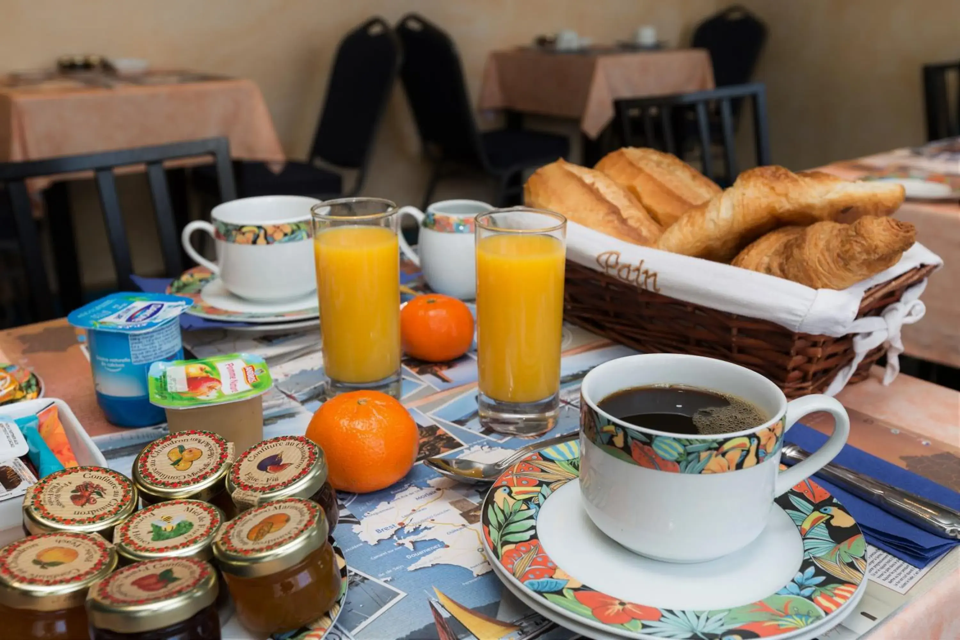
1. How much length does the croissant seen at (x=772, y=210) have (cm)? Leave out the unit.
17.1
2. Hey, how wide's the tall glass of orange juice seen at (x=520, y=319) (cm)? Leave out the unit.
5.0
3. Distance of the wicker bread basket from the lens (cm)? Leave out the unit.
77.9
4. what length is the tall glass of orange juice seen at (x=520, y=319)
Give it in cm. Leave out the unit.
13.5
